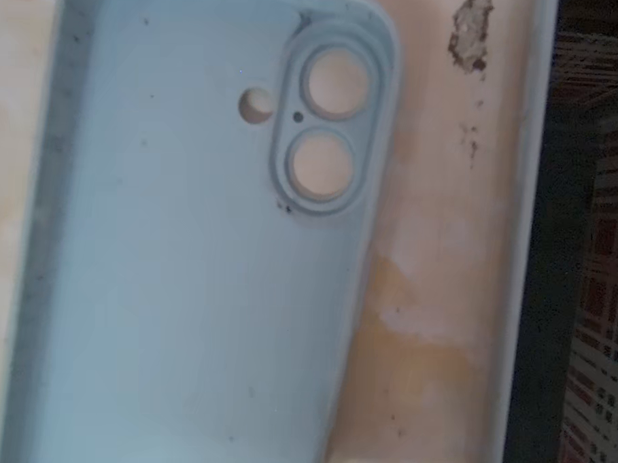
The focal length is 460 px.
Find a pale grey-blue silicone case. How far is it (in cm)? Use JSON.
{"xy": [186, 310], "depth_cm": 10.9}
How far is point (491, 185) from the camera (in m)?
0.108
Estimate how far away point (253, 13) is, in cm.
10.4
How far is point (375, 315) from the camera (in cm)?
10.9
